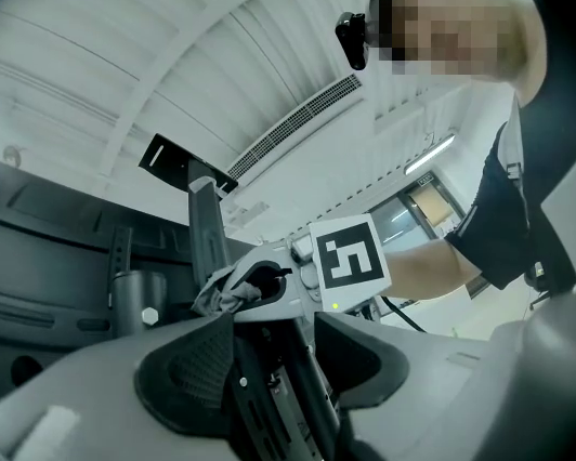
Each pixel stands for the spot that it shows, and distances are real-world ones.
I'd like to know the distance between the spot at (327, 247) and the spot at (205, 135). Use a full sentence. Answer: Measured point to point, the spot at (327, 247) and the spot at (205, 135) are 1.562m apart.
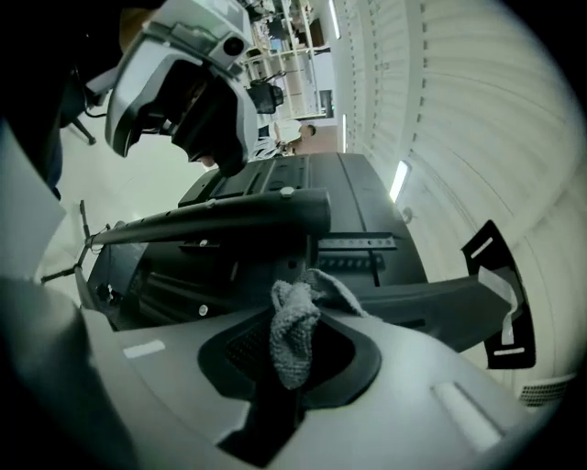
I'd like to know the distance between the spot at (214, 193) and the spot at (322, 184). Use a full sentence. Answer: Measured point to point, the spot at (214, 193) and the spot at (322, 184) are 0.377m apart.
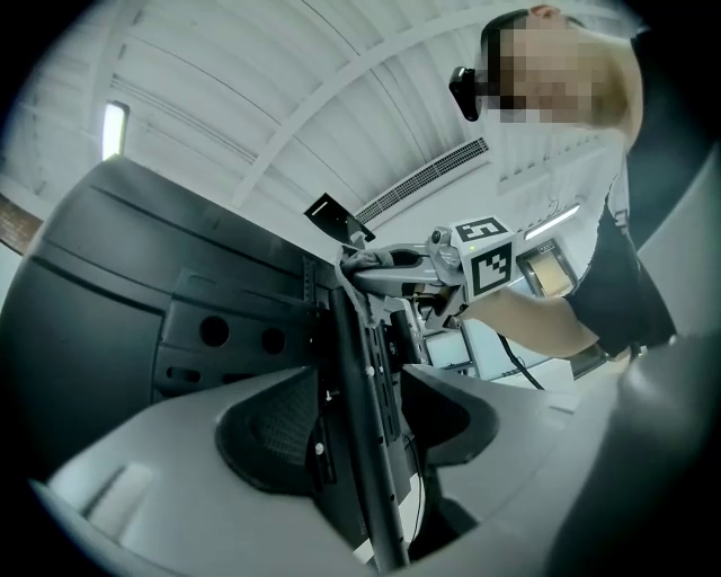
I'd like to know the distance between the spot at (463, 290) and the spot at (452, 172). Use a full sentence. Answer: Measured point to point, the spot at (463, 290) and the spot at (452, 172) are 1.532m apart.
